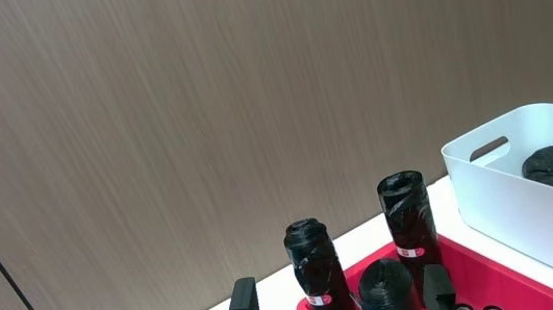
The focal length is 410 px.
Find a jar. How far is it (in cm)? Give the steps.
Position in the image: (341, 307)
Endpoints: (307, 299), (347, 284)
Span in pixels = √((347 − 307)² + (299 − 284)²) = 43 px
Real span ≈ 4.0 cm
Depth = focal length × real span ÷ span in pixels = 410 × 4.0 ÷ 43 = 38.1 cm
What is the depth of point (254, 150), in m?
0.560
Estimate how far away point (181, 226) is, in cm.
53.5
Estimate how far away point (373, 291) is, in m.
0.266
